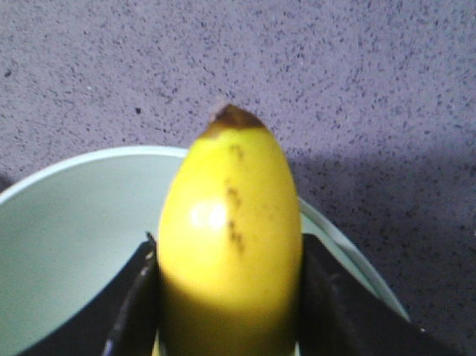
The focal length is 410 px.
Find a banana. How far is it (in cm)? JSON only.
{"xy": [229, 241], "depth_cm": 8.7}
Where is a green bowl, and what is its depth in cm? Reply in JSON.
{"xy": [51, 241], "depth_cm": 18.2}
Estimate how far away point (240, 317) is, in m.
0.088
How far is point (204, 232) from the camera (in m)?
0.089
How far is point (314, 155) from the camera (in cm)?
23.4
